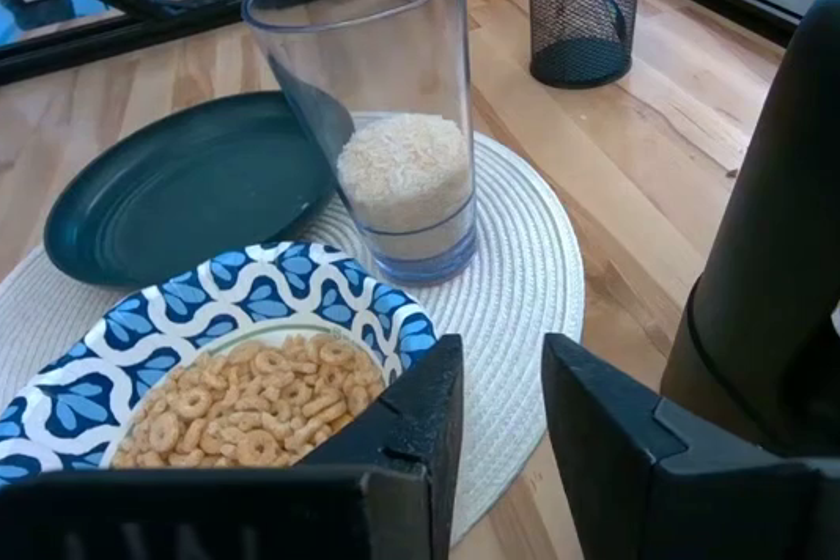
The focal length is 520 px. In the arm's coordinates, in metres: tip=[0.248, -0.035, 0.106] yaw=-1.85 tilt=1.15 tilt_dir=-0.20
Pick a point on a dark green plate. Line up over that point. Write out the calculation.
Dark green plate: pixel (213, 183)
Spot straight below the gripper: (548, 542)
Error right in the image ≈ -0.214 m
Error up in the image ≈ 0.240 m
Image right, in the arm's axes = (cos(yaw), sin(yaw)) = (cos(-1.85), sin(-1.85)) = (-0.276, -0.961)
Image up, in the arm's axes = (-sin(yaw), cos(yaw)) = (0.961, -0.276)
Move = error right * image right + error up * image up = -0.214 * (-0.276, -0.961) + 0.240 * (0.961, -0.276) = (0.290, 0.139) m
Goal = tip + move = (0.248, -0.035) + (0.290, 0.139) = (0.538, 0.104) m
Length of the move = sqrt(0.290^2 + 0.139^2) = 0.322 m
Lined up to begin with (within 0.02 m)? 0.322 >= 0.02, so no
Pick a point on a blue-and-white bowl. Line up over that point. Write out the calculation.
Blue-and-white bowl: pixel (269, 291)
Spot straight below the gripper: (548, 542)
Error right in the image ≈ -0.127 m
Error up in the image ≈ 0.111 m
Image right, in the arm's axes = (cos(yaw), sin(yaw)) = (cos(-1.85), sin(-1.85)) = (-0.276, -0.961)
Image up, in the arm's axes = (-sin(yaw), cos(yaw)) = (0.961, -0.276)
Move = error right * image right + error up * image up = -0.127 * (-0.276, -0.961) + 0.111 * (0.961, -0.276) = (0.142, 0.091) m
Goal = tip + move = (0.248, -0.035) + (0.142, 0.091) = (0.390, 0.056) m
Length of the move = sqrt(0.142^2 + 0.091^2) = 0.169 m
Lined up to begin with (within 0.02 m)? 0.169 >= 0.02, so no
